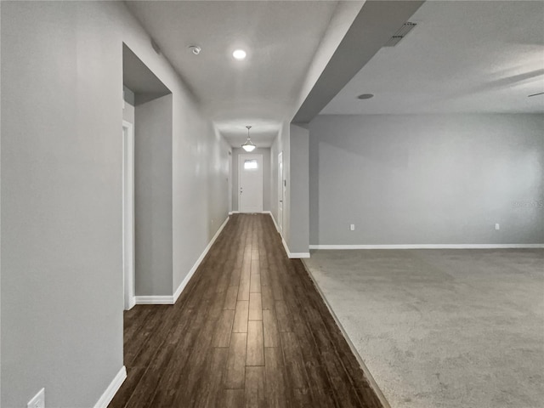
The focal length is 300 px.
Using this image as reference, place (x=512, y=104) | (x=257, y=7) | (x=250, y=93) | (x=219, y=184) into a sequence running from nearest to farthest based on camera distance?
(x=257, y=7) → (x=250, y=93) → (x=512, y=104) → (x=219, y=184)

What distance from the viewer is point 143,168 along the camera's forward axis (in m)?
3.22

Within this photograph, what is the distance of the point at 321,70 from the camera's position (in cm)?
260

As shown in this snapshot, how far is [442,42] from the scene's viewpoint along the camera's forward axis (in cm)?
288

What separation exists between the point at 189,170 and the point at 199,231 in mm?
1149

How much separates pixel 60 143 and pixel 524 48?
411 cm

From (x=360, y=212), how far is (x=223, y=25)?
14.5ft

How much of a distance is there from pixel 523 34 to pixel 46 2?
3.64m

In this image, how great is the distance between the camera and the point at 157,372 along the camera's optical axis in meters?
2.06

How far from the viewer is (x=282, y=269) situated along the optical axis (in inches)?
179

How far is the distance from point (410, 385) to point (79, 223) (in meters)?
2.15

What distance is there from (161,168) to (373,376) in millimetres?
2666

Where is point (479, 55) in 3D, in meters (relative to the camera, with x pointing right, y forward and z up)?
(2.20, 3.22, 1.57)

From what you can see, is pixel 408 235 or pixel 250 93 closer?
pixel 250 93

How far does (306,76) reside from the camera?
337cm

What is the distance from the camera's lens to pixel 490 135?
595cm

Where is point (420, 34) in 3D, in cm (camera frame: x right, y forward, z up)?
(133, 273, 152)

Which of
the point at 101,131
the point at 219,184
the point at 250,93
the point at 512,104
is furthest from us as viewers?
the point at 219,184

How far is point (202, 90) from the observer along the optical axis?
4027 millimetres

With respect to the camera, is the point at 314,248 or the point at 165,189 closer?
the point at 165,189

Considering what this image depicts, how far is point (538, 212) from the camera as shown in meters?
6.02

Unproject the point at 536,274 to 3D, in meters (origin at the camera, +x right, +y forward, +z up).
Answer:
(3.73, 4.29, -1.00)

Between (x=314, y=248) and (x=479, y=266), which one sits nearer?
(x=479, y=266)
